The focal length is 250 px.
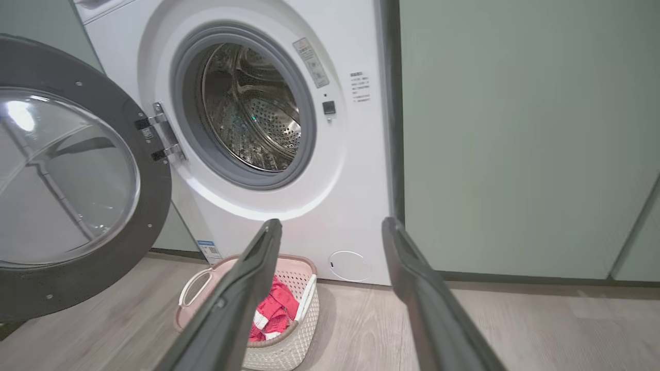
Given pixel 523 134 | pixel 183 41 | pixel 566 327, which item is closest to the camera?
pixel 523 134

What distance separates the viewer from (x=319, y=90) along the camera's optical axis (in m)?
0.467

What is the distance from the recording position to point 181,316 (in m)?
0.559

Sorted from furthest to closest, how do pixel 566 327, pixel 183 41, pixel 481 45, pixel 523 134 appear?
pixel 566 327
pixel 183 41
pixel 523 134
pixel 481 45

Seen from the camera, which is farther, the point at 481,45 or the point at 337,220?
the point at 337,220

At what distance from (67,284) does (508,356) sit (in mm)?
884

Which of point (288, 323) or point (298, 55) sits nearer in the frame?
point (298, 55)

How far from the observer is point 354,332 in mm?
615

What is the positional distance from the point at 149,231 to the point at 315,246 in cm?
39.6

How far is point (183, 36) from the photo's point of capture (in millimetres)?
477

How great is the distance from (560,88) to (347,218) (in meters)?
0.435

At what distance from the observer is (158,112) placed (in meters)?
0.587

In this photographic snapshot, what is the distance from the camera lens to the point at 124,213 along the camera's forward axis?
523 mm

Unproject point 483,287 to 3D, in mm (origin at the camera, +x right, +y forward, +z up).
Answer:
(403, 659, -213)

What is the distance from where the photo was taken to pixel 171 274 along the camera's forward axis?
93.8 centimetres

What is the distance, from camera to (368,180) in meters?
0.519

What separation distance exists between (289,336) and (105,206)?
1.499 feet

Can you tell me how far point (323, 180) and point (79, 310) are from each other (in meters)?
1.010

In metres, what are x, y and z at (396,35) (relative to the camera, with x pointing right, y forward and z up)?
(0.103, 0.391, 0.270)

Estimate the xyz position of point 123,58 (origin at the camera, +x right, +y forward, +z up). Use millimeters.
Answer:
(-450, 524, 322)

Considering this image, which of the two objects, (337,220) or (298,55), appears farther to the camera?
(337,220)

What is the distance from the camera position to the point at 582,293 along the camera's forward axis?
1.938 ft

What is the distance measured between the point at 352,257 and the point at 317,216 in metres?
0.150
